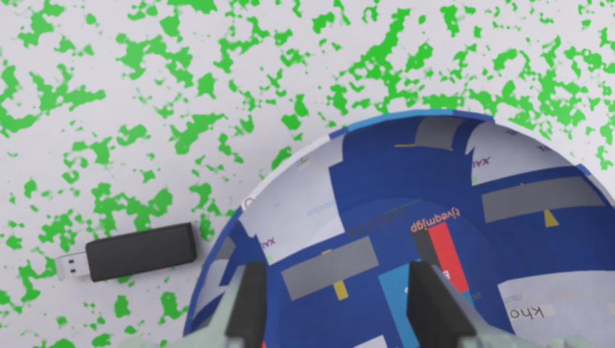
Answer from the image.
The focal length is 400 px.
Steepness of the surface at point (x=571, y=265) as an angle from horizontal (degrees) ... 44
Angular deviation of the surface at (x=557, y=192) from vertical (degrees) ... 28
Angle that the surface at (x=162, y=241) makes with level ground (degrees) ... 0
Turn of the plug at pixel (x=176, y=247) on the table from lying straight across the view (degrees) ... 10
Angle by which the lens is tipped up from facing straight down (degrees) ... 7
